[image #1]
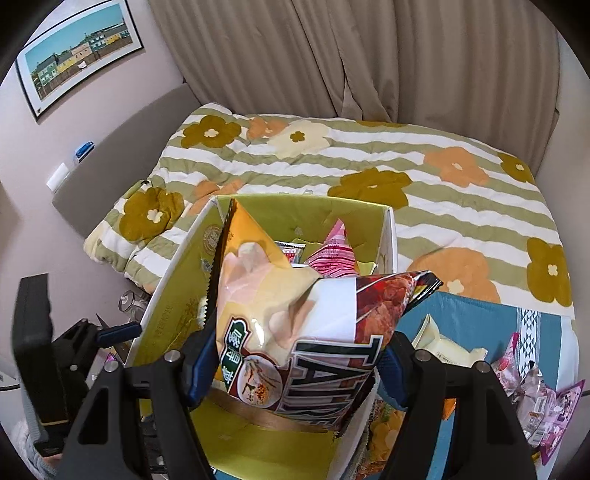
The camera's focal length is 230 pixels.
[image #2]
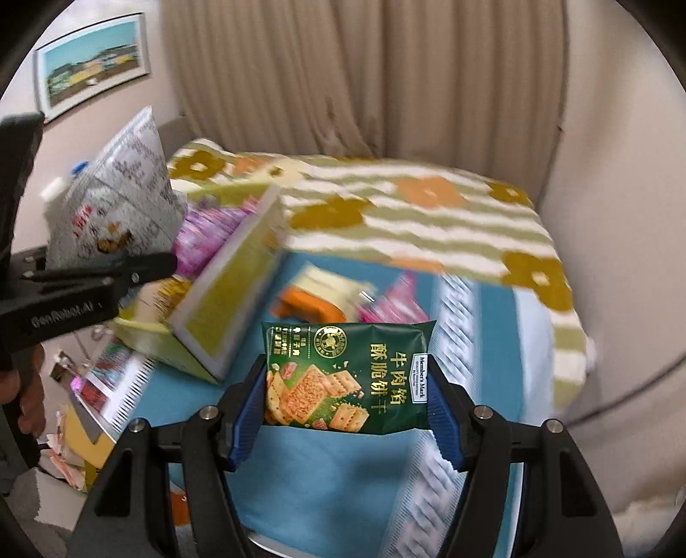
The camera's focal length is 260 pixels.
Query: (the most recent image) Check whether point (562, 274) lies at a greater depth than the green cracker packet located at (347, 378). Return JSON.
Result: {"result": true}
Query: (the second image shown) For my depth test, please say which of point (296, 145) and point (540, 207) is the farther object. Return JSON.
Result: {"result": "point (296, 145)"}
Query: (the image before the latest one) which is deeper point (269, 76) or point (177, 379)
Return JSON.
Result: {"result": "point (269, 76)"}
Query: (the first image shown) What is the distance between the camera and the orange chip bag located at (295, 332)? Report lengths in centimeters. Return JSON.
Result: {"result_cm": 8.0}
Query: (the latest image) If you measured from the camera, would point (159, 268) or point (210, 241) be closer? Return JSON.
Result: {"result": "point (159, 268)"}
